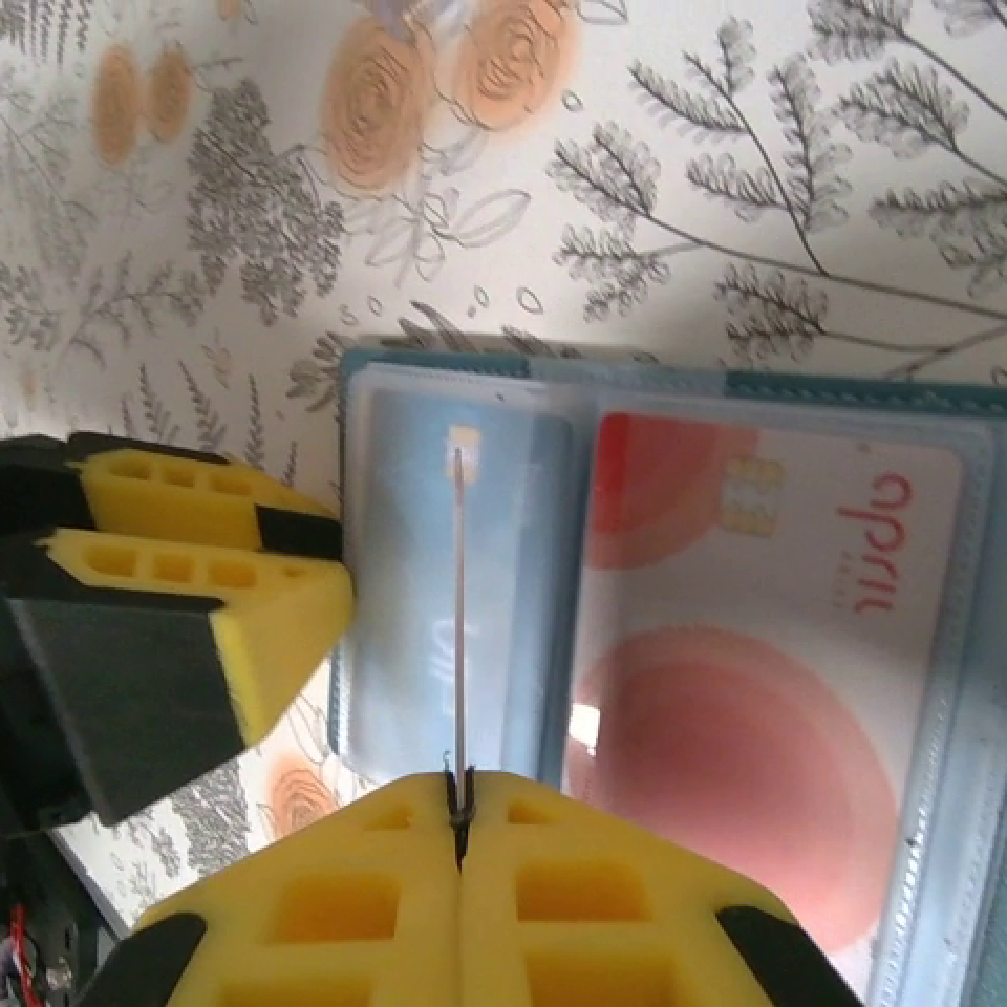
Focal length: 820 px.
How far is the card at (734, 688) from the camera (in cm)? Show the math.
Physical size ≈ 5.6 cm
Edge pixels: (575, 661), (918, 721)
Size in the image = sqrt((918 - 575)^2 + (721 - 661)^2) = 348 px
Distance from the camera = focal length * physical size / size in the image = 820 * 5.6 / 348 = 13.2 cm
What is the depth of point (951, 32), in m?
0.108
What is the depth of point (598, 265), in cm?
15.0
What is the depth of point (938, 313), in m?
0.111
